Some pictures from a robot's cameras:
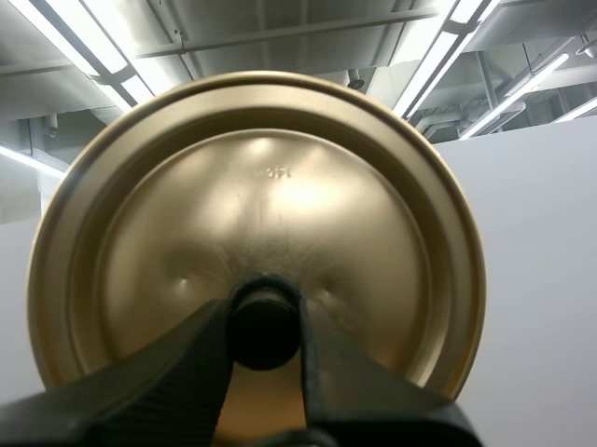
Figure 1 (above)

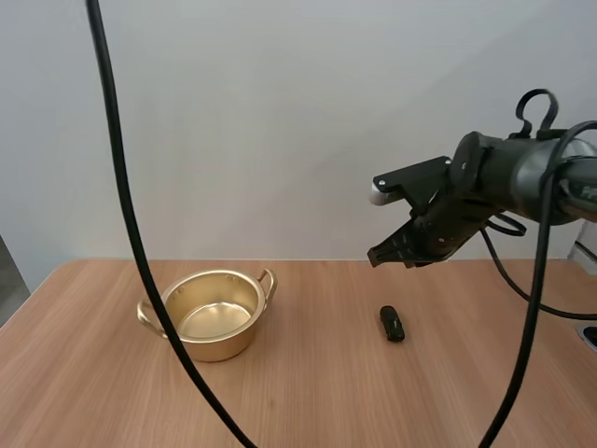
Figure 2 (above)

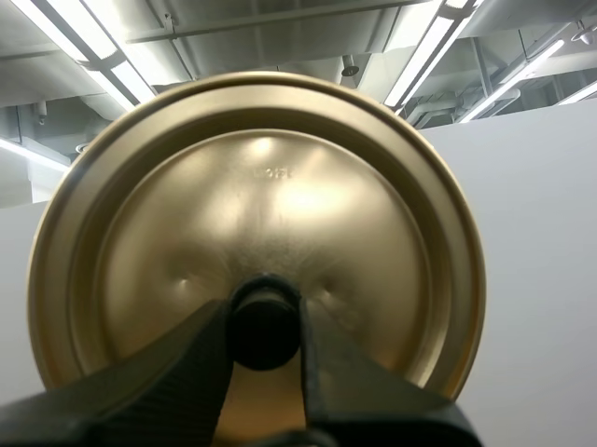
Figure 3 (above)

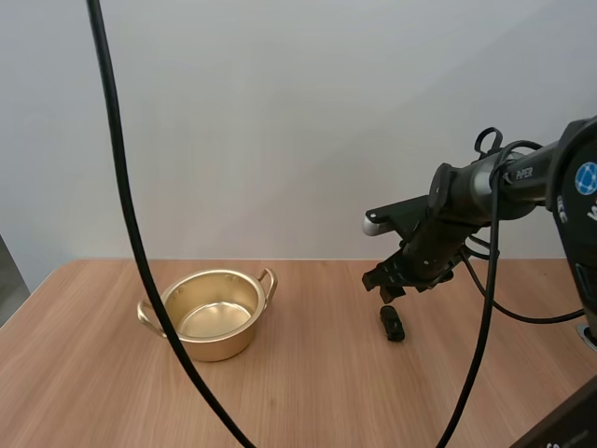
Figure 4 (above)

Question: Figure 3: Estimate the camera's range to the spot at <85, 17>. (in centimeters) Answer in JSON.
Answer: {"value_cm": 150.1}

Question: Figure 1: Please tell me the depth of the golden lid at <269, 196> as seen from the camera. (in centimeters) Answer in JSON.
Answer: {"value_cm": 13.8}

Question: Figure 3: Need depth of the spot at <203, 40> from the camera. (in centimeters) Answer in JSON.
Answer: {"value_cm": 201.0}

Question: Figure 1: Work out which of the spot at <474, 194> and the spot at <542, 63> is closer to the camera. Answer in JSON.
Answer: {"value": "spot at <474, 194>"}

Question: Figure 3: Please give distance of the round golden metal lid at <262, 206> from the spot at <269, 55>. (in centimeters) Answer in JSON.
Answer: {"value_cm": 232.2}

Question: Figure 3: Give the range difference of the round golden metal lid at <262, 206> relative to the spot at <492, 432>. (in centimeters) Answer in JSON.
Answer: {"value_cm": -23.1}

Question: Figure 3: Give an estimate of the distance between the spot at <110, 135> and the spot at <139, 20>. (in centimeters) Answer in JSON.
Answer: {"value_cm": 209.5}

